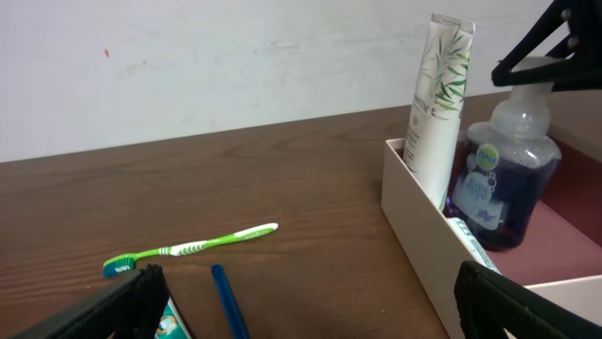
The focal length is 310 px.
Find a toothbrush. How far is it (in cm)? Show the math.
Position in the image: (122, 263)
Endpoints: (103, 269), (272, 223)
Apparent span = √((272 - 103)² + (269 - 223)²) = 175 px
True span ≈ 18.0 cm
Distance = focal length · true span / apparent span = 310 · 18.0 / 175 = 31.9 cm
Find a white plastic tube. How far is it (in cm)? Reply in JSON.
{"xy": [434, 126], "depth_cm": 25.7}
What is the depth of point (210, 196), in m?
0.42
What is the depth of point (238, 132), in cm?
59.3
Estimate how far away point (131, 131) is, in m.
0.57
